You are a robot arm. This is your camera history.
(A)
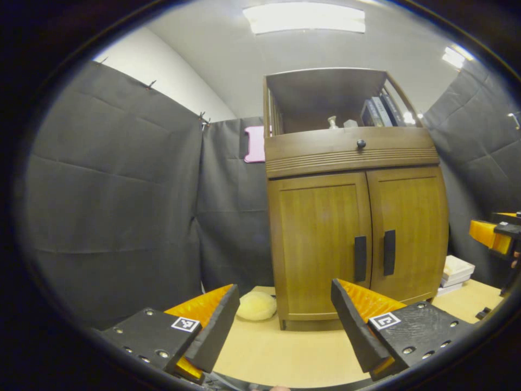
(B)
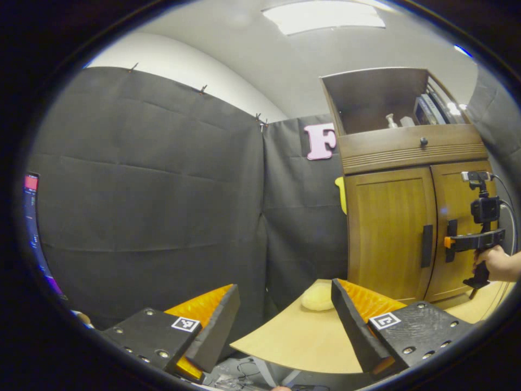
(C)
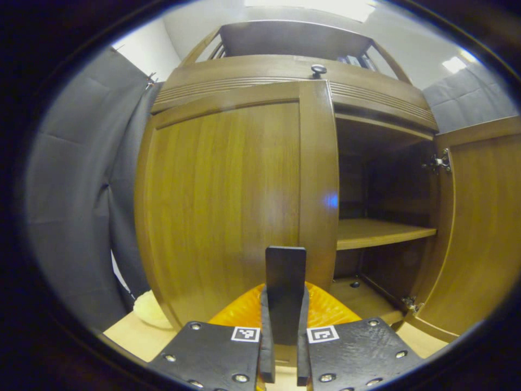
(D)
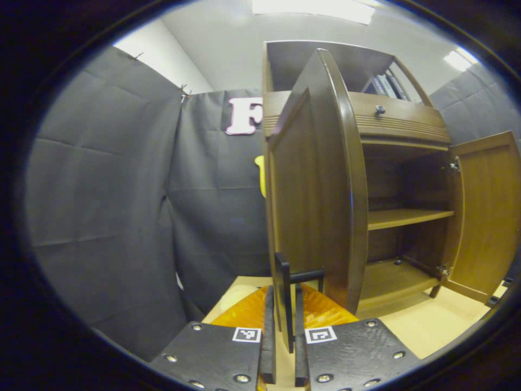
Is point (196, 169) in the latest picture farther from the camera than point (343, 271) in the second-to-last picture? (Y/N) Y
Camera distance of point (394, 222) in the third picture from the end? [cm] 38.2 cm
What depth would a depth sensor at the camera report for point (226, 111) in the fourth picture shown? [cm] 107.3 cm
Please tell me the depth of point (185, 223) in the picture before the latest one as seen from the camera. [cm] 20.7 cm
